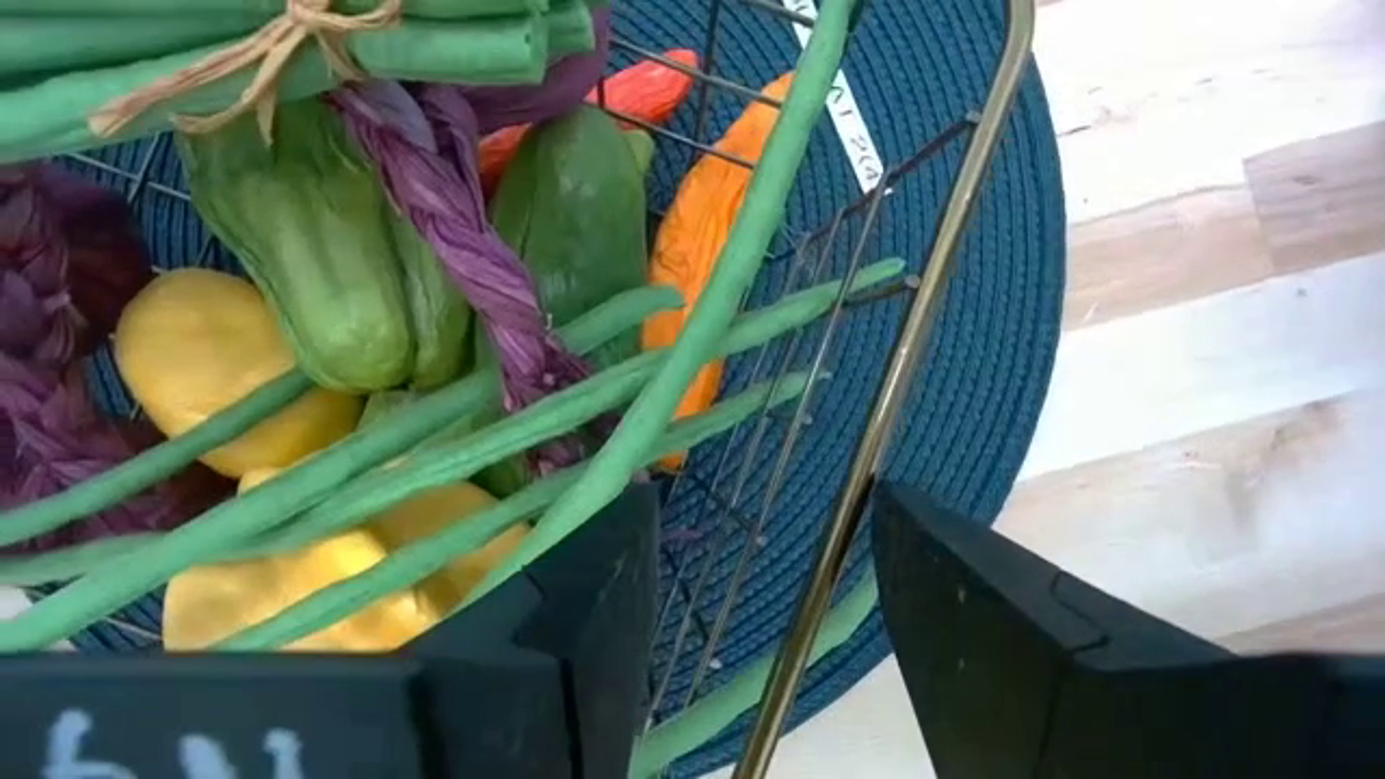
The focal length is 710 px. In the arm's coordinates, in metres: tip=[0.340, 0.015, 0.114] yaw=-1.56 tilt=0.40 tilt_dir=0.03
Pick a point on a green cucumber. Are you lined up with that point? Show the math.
Green cucumber: pixel (325, 236)
Spot straight below the gripper: (732, 464)
Offset right in the picture: about -0.086 m
Offset up in the picture: about 0.051 m
Picture right, in the arm's axes = (cos(yaw), sin(yaw)) = (cos(-1.56), sin(-1.56)) = (0.011, -1.000)
Picture up, in the arm's axes = (-sin(yaw), cos(yaw)) = (1.000, 0.011)
Move = offset right * picture right + offset up * picture up = -0.086 * (0.011, -1.000) + 0.051 * (1.000, 0.011) = (0.050, 0.087) m
New position = tip + move = (0.340, 0.015) + (0.050, 0.087) = (0.390, 0.102) m
Distance to move = sqrt(0.050^2 + 0.087^2) = 0.100 m
Lined up (within 0.02 m)? 0.100 >= 0.02, so no
